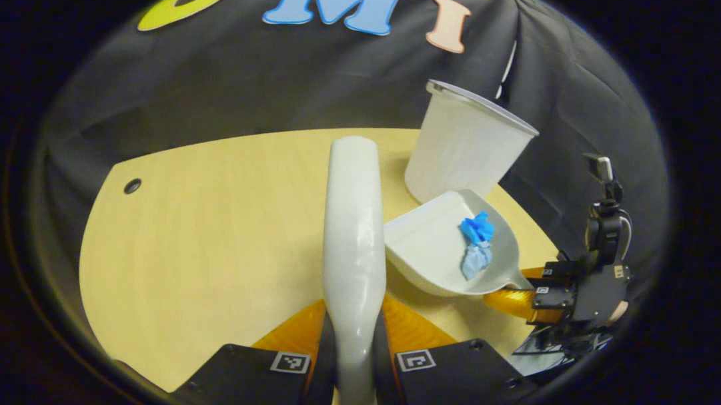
Input: How far does the surface at (x=269, y=253) lie from the point of view of this shot? I need it in cm. Just the number.
Output: 26.3
Input: What's nearer the camera in this picture, the surface at (x=377, y=89) or the surface at (x=278, y=343)?
Output: surface at (x=278, y=343)
Input: In terms of distance from the camera, by what margin does the surface at (x=495, y=96) exceed the surface at (x=343, y=286)? I need it in cm. Just the number.
Output: 42.9
